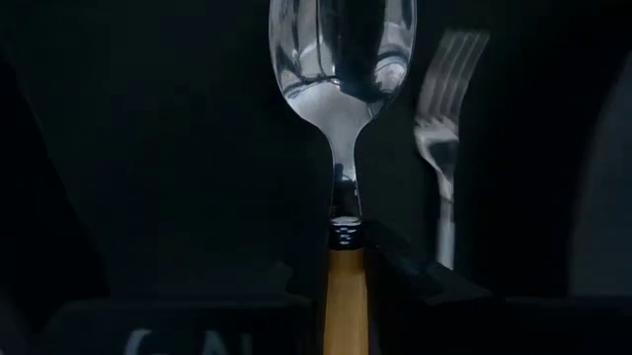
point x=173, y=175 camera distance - 114 millimeters
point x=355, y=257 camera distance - 94 millimeters
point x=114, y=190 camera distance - 109 millimeters
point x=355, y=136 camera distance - 93 millimeters
